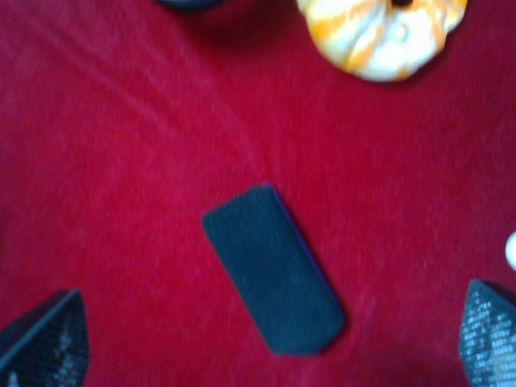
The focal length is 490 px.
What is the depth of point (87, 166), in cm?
35.4
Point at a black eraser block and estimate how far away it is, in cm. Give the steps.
Position in the image: (272, 268)
Endpoints: (234, 198), (319, 352)
Size in pixels = sqrt((319 - 234)^2 + (352 - 198)^2) = 176 px
True size ≈ 11.7 cm
Distance = focal length * true size / size in pixels = 490 * 11.7 / 176 = 32.6 cm
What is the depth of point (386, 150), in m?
0.33
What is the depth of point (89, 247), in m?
0.36
